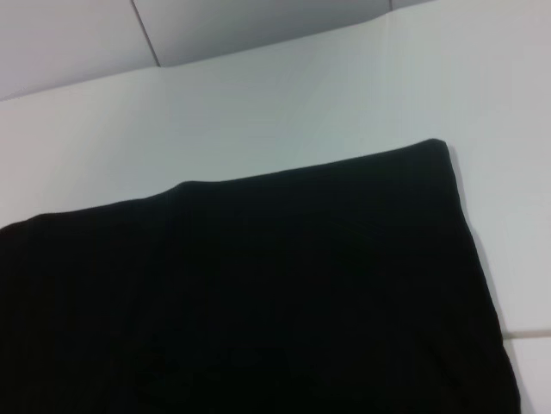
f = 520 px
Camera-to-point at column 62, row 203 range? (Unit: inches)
Approximately 22.6 in.
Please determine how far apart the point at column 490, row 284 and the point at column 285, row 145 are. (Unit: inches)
Approximately 10.8 in.
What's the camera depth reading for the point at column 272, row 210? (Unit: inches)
Approximately 17.6 in.
